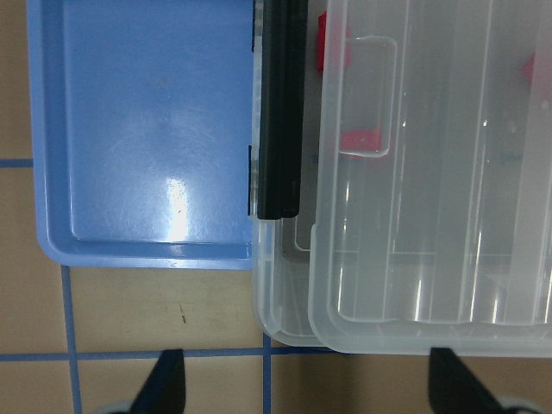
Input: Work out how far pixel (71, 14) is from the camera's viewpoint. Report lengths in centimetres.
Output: I'd say 43 cm.
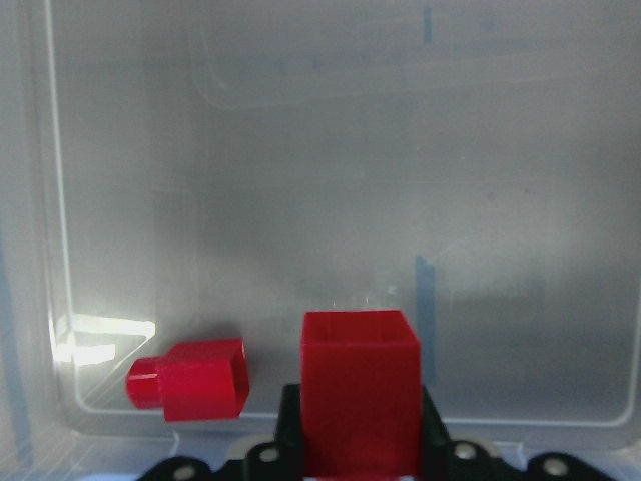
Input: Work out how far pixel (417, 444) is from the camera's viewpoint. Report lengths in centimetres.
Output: I'd say 13 cm.
